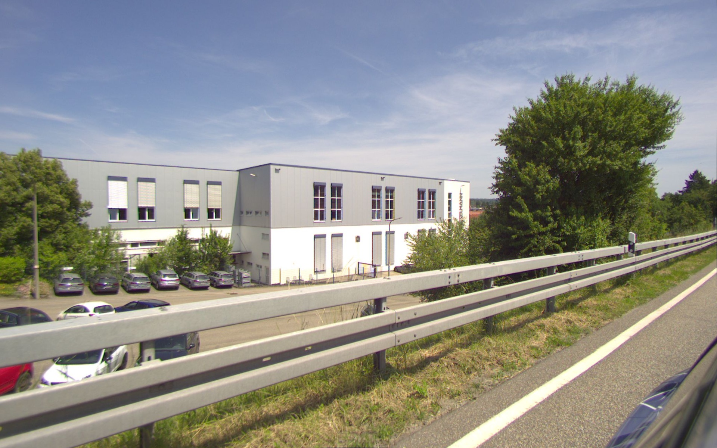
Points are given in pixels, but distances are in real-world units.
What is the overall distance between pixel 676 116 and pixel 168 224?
5044 centimetres

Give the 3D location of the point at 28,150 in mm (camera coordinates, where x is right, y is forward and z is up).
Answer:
(-29494, 33682, 6039)

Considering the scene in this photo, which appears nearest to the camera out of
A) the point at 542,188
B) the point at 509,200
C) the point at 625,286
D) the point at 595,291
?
the point at 595,291

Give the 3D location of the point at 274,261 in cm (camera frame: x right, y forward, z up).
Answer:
(-1017, 4740, -513)

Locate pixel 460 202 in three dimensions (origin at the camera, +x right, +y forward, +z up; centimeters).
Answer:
(2115, 7330, 327)

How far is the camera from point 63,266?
3327 cm

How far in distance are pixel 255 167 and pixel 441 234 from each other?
115 ft

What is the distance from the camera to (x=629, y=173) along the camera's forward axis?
65.7 feet

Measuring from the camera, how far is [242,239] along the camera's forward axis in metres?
53.9

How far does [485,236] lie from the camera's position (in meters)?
19.0

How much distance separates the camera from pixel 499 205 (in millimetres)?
21233

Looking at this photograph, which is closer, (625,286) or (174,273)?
(625,286)

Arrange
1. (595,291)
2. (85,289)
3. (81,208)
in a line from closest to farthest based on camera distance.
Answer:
1. (595,291)
2. (85,289)
3. (81,208)

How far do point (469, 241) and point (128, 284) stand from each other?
28.9 meters

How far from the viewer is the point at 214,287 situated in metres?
37.8

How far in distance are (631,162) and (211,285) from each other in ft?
121

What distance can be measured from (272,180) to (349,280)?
15724 mm

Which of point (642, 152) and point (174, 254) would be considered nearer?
point (642, 152)

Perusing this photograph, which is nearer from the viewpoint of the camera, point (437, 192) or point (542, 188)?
point (542, 188)

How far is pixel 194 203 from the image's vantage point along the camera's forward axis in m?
50.2

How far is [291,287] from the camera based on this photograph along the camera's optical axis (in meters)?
41.3

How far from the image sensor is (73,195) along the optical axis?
36.5m

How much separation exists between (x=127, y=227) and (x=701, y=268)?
5134 centimetres
